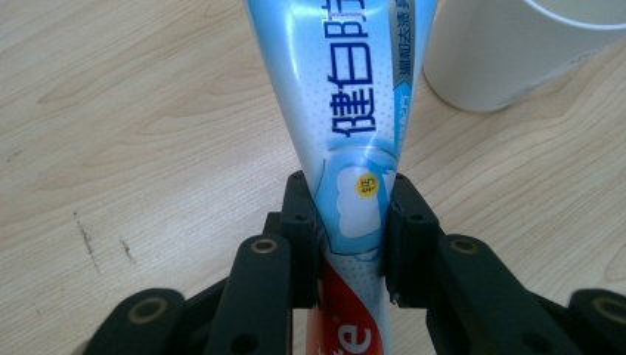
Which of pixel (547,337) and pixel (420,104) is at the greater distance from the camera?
pixel (420,104)

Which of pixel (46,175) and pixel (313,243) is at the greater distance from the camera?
pixel (46,175)

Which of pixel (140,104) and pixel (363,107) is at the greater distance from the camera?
pixel (140,104)

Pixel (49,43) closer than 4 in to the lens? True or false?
false

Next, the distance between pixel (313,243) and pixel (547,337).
1.9 in

